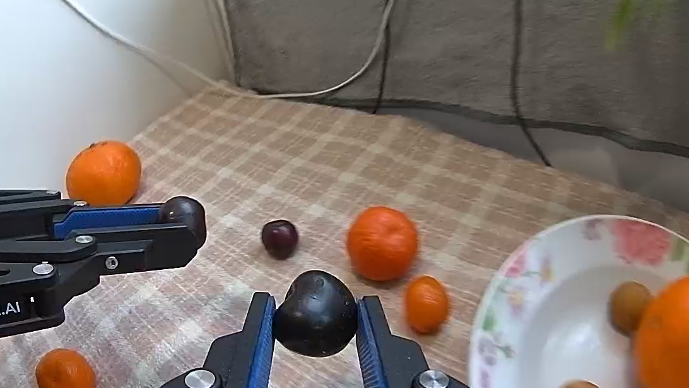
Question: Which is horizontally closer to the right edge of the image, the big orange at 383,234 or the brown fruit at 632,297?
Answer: the brown fruit

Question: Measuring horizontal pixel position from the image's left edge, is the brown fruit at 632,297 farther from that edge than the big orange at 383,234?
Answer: yes

